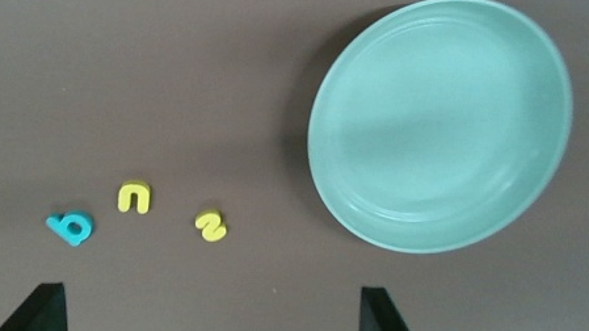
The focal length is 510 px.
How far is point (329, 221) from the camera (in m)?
0.416
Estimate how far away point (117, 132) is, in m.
0.381
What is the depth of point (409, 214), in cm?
41.3
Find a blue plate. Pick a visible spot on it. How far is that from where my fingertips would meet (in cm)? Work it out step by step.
Where the fingertips would meet: pixel (217, 298), depth ≈ 16.4 cm
Blue plate: pixel (441, 118), depth ≈ 39.2 cm
Ahead = object depth - fingertip depth = 39.2 - 16.4 = 22.8 cm
Right of the fingertips ≈ 15.8 cm
Down from the fingertips ≈ -5.6 cm
Distance = √(ahead² + right² + down²) = √(22.8² + 15.8² + (-5.6)²) = 28.3 cm
